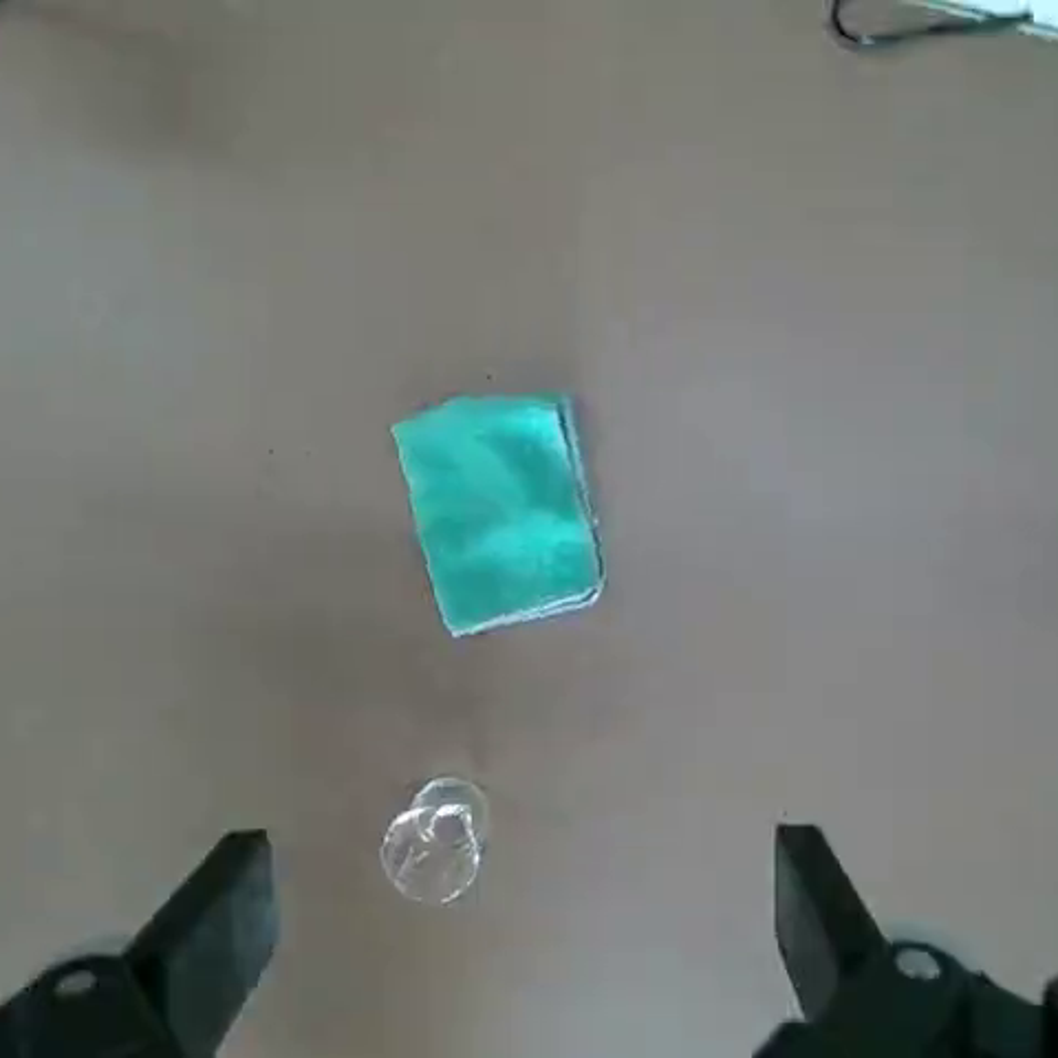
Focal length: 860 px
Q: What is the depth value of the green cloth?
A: 555 millimetres
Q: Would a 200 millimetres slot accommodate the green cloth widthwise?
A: yes
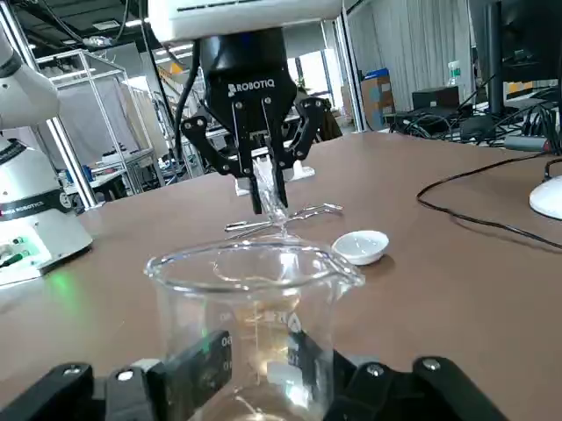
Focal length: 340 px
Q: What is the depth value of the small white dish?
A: 416 millimetres
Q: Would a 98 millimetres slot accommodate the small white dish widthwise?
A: yes
